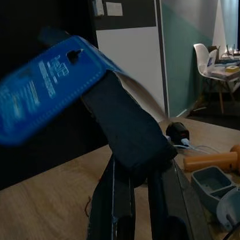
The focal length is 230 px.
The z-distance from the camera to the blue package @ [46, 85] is 129 mm.
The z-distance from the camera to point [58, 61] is 139 mm.
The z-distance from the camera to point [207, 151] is 583 mm.
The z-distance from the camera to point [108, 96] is 104 mm.
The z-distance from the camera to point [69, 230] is 369 mm.
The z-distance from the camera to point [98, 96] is 106 mm.
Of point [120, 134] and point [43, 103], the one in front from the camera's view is point [120, 134].
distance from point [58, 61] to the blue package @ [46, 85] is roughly 19 mm
